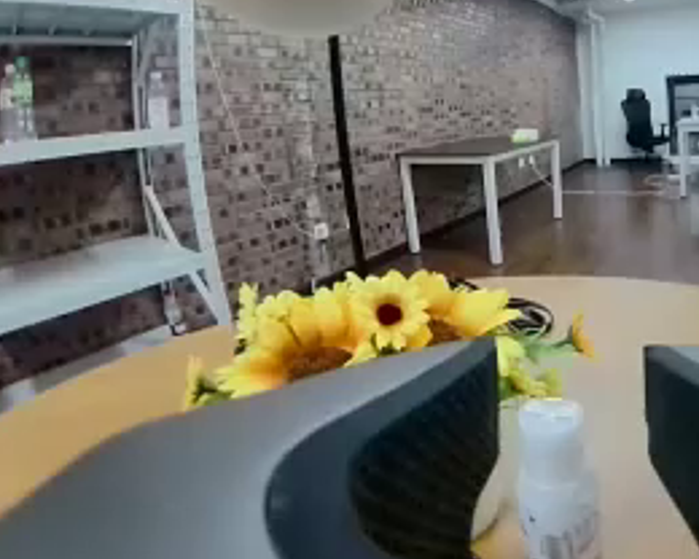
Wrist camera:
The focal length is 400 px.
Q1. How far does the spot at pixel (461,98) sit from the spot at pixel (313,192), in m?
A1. 1.65

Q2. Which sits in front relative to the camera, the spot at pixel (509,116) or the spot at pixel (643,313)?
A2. spot at pixel (643,313)

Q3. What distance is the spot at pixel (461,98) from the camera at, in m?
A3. 3.22

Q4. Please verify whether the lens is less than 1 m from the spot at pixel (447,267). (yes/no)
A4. no

